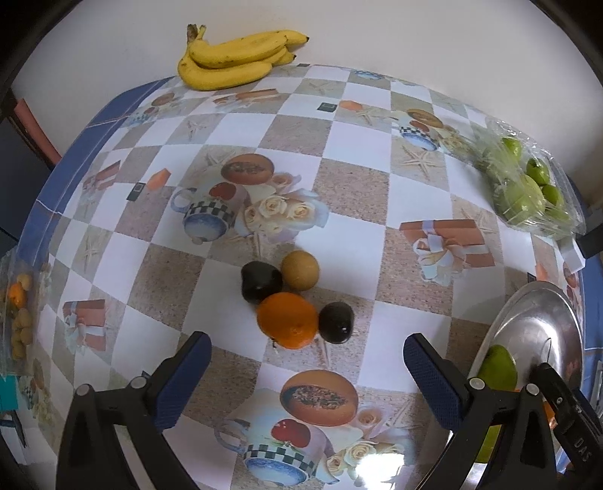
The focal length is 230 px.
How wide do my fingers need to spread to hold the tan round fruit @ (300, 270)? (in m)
around 0.024 m
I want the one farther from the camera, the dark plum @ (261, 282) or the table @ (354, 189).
the table
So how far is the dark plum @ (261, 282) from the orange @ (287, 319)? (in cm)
around 3.2 cm
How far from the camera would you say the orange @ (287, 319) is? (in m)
around 0.126 m
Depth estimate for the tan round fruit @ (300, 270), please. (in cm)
around 14.7 cm
